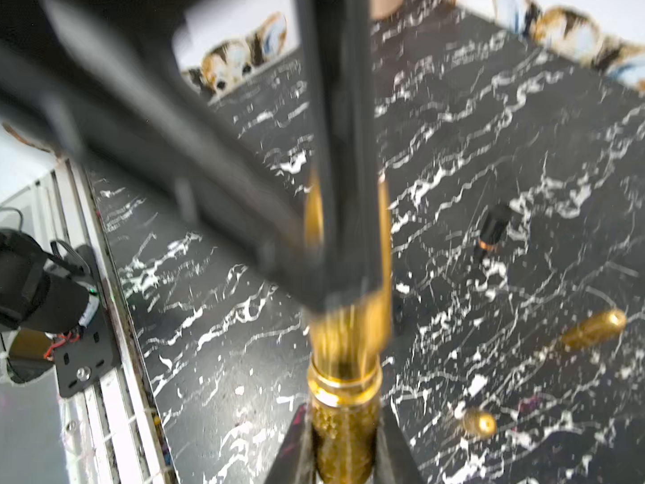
Need the closer of pixel x=119, y=278 and pixel x=517, y=254 to the camera.
=> Pixel x=517, y=254
Between pixel x=577, y=439 and pixel x=14, y=155, which is further from where the shot was taken?
=> Pixel x=14, y=155
When you look at this picture and think about how far things are from the camera, which would you say is nearer, pixel x=75, y=242 or pixel x=162, y=388?
=> Pixel x=162, y=388
Tell me the distance from the viewpoint to pixel x=245, y=111. Give it in inches.
=> 21.2 in
Measure the straight-line distance from pixel x=517, y=254 to pixel x=577, y=439. Give it in inches.
=> 6.5 in
Not the pixel distance, the real one: how far is pixel x=119, y=278 from pixel x=162, y=388 in inches?
=> 6.7 in
